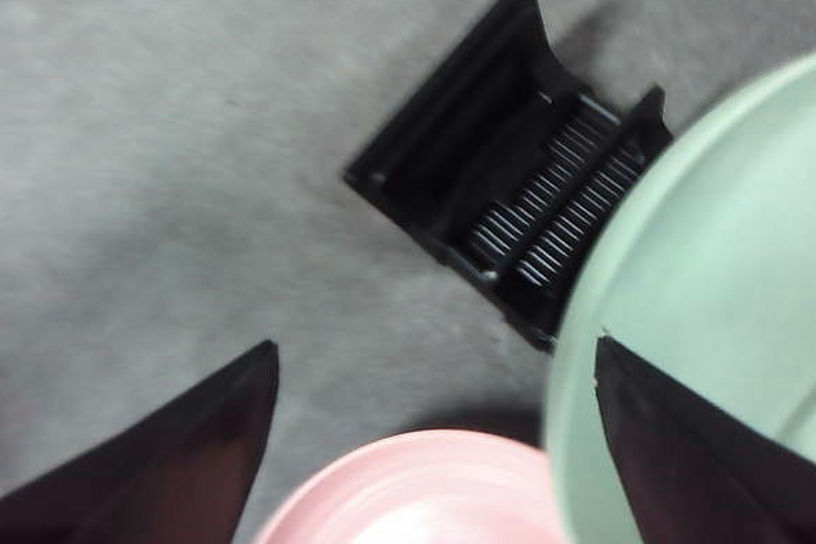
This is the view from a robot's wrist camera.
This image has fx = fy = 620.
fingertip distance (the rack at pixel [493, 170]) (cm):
18
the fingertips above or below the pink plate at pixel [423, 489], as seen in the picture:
above
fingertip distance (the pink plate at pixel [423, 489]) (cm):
18
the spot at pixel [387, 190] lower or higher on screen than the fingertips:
higher
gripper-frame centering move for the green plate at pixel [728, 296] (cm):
9 to the right, then 3 down
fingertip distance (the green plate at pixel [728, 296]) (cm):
12
